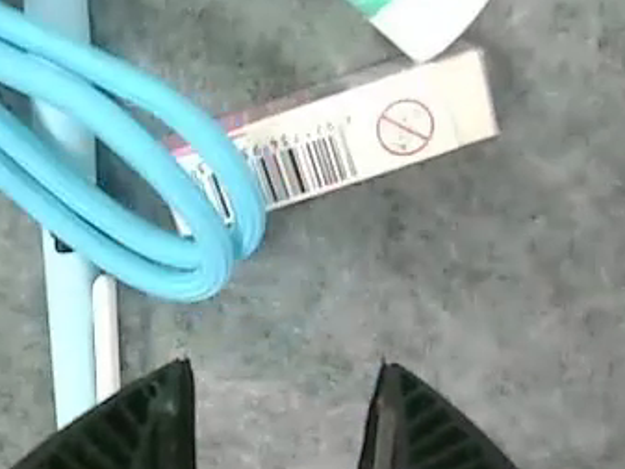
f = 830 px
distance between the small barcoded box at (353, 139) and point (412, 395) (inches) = 1.8
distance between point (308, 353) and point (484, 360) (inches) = 1.5
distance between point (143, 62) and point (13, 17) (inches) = 1.1
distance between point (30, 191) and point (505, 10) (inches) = 3.6
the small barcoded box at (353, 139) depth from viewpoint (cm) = 14.6
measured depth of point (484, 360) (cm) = 17.8
